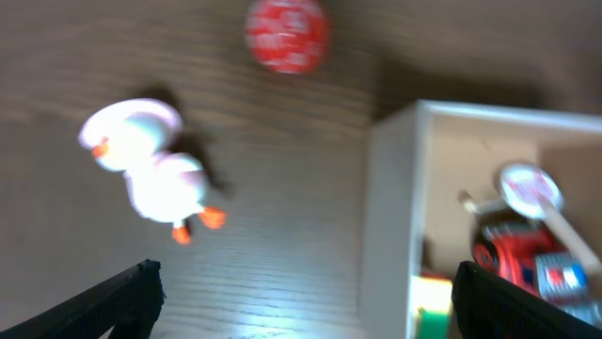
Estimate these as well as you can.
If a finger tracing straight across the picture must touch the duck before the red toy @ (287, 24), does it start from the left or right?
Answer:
Left
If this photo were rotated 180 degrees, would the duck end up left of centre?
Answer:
No
